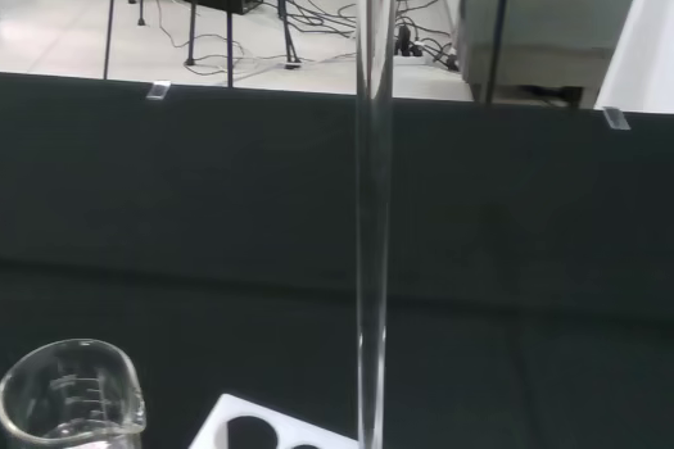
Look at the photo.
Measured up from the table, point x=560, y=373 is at 0.0 cm.
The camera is 40.3 cm above the table.
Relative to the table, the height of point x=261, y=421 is 8.3 cm.
